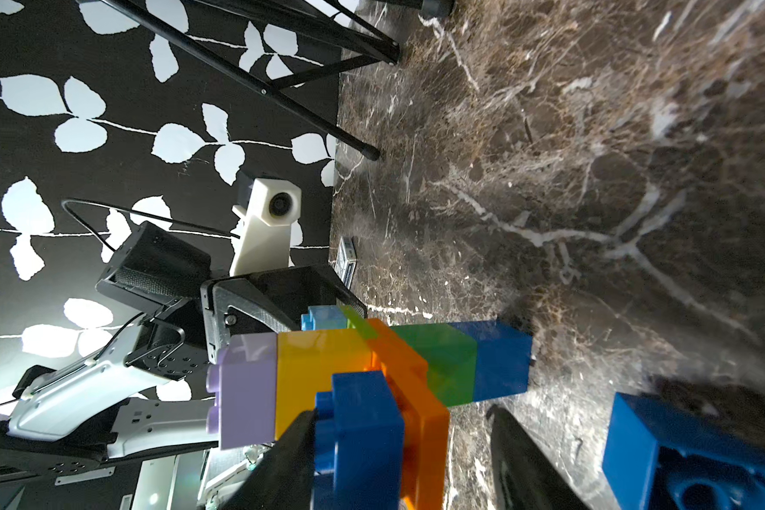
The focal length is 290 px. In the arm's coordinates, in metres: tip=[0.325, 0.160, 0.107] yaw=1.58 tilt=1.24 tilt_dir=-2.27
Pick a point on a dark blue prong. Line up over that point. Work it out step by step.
Dark blue prong: at (361, 431)
Going straight down, the gripper lands at: (593, 396)
Error right in the image ~ 0.011 m (as if seen from straight overhead; perspective puts the point's pixel left of the landing spot)
Error up in the image ~ 0.003 m
Image right, in the arm's axes = (cos(yaw), sin(yaw)) = (cos(1.58), sin(1.58)) = (-0.009, 1.000)
Image up, in the arm's axes = (-sin(yaw), cos(yaw)) = (-1.000, -0.009)
Move = error right * image right + error up * image up = 0.011 * (-0.009, 1.000) + 0.003 * (-1.000, -0.009) = (-0.003, 0.011) m
New position = tip + move = (0.325, 0.160) + (-0.003, 0.011) = (0.322, 0.171) m
Distance to move = sqrt((-0.003)**2 + 0.011**2) = 0.011 m
Lined up before the move (within 0.02 m)? 0.011 < 0.02, so yes
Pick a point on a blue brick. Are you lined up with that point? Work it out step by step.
Blue brick: at (693, 458)
Going straight down, the gripper lands at: (593, 396)
Error right in the image ~ 0.040 m
Error up in the image ~ -0.008 m
Image right, in the arm's axes = (cos(yaw), sin(yaw)) = (cos(1.58), sin(1.58)) = (-0.009, 1.000)
Image up, in the arm's axes = (-sin(yaw), cos(yaw)) = (-1.000, -0.009)
Move = error right * image right + error up * image up = 0.040 * (-0.009, 1.000) + (-0.008) * (-1.000, -0.009) = (0.008, 0.040) m
New position = tip + move = (0.325, 0.160) + (0.008, 0.040) = (0.333, 0.200) m
Distance to move = sqrt(0.008**2 + 0.040**2) = 0.041 m
Lined up (within 0.02 m)? 0.041 >= 0.02, so no
